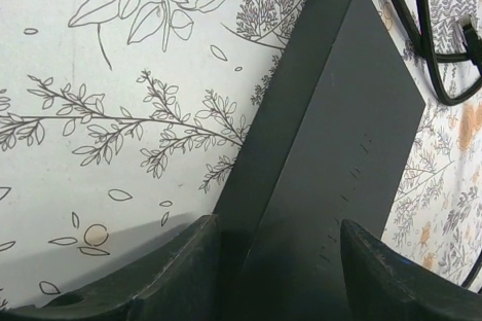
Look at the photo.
Because of the flat dark grey box at column 317, row 133, which side of the frame is the risky lane, left or right? right
If the gripper pulled the loose connector at column 467, row 29 sideways toward itself, which way would the loose connector at column 467, row 29 slide, right or left, from the camera's view? left
